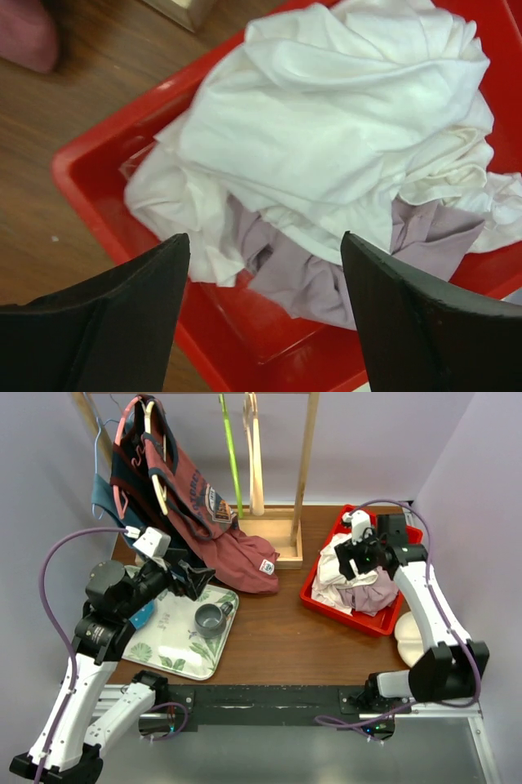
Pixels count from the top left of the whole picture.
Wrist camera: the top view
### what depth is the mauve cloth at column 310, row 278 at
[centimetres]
It's about 25.9 centimetres away.

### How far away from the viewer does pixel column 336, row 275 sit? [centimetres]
Close to 26.2 centimetres.

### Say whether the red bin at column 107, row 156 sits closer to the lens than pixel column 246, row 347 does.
yes

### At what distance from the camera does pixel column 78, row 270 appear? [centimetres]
It's roughly 31.8 centimetres from the lens.

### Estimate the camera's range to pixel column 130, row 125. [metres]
I'd estimate 0.228 metres.

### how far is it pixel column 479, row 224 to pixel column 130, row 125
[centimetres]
Approximately 28.8 centimetres.

